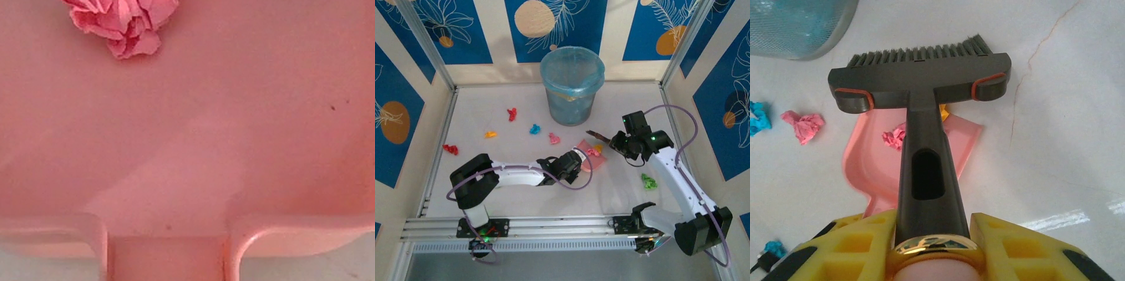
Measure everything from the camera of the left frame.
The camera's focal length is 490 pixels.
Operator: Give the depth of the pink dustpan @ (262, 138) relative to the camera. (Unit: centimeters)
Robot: 14.2 cm
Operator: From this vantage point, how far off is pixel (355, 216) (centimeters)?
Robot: 9.6 cm
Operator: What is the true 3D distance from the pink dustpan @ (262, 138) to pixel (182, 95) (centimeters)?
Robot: 2.7 cm
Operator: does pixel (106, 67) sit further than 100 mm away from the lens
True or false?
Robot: true
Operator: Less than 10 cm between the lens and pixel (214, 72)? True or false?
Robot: false
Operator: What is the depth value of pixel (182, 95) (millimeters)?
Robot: 147 mm
